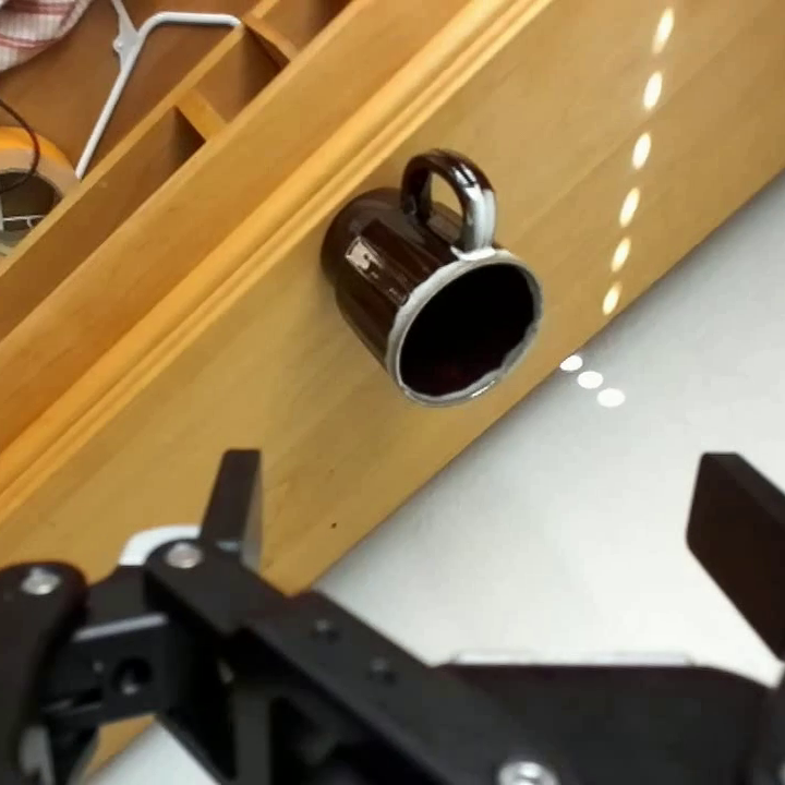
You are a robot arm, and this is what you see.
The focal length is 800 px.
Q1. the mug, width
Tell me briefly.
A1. Looks like 2.8in.

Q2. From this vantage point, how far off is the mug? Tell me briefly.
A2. The mug sits about 13.0in away.

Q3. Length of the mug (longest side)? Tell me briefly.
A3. My estimate is 4.1in.

